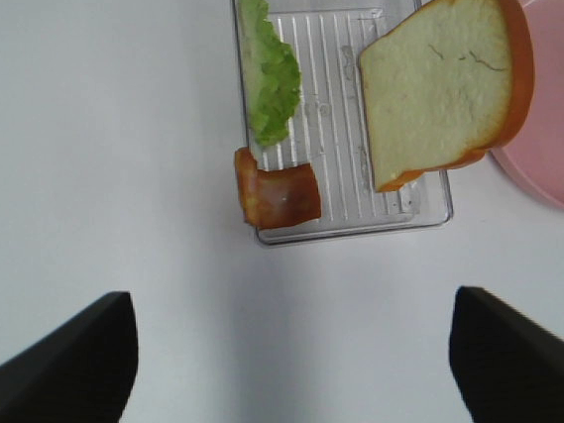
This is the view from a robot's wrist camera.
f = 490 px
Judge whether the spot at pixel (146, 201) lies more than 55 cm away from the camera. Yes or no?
No.

